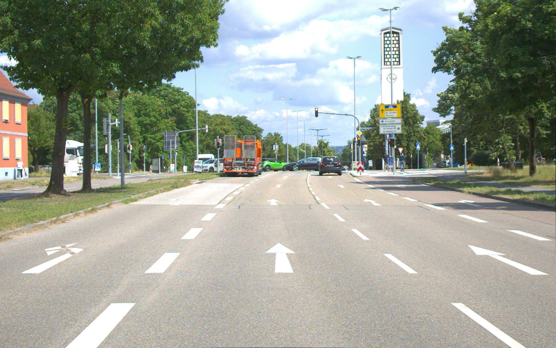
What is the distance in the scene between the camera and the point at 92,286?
469 inches

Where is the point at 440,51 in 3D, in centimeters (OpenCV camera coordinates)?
(988, -710, 5949)

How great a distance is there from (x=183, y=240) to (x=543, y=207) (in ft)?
56.0

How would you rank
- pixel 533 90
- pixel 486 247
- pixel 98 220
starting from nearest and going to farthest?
pixel 486 247
pixel 98 220
pixel 533 90

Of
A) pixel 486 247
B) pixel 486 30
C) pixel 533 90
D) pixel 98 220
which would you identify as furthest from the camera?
pixel 486 30

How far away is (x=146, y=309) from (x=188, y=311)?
445 mm

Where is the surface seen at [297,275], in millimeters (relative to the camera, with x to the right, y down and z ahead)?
(281, 1375, 13049)

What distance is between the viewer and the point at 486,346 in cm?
821

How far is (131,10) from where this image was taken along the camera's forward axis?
3810 centimetres

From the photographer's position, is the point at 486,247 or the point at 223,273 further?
the point at 486,247

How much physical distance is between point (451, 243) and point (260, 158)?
57759 millimetres

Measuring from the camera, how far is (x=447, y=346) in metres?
8.16

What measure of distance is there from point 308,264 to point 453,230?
826cm

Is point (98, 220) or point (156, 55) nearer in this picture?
point (98, 220)

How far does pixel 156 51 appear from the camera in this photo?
37.6m

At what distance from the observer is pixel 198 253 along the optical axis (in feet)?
53.4

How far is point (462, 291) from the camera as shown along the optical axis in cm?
1161

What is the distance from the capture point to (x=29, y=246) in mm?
17321

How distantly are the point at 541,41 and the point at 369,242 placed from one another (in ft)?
101

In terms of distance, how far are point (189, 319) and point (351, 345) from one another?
1915mm

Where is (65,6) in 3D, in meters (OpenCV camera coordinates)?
(-7.20, -5.55, 33.83)

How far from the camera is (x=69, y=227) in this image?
2222 centimetres

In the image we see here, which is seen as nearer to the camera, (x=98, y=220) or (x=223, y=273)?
(x=223, y=273)
